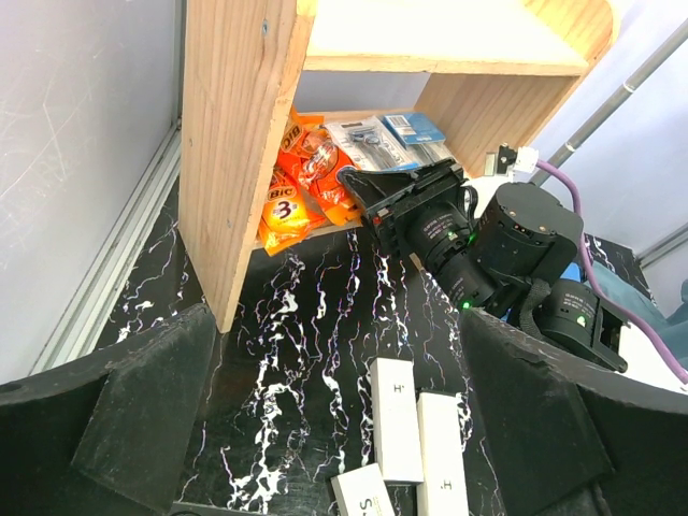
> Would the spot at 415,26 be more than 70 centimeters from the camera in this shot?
No
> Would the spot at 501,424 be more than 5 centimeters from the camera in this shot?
Yes
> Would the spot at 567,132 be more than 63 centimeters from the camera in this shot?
Yes
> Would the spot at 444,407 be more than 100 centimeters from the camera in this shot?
No
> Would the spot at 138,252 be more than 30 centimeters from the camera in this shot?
Yes
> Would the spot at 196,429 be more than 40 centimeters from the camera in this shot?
Yes
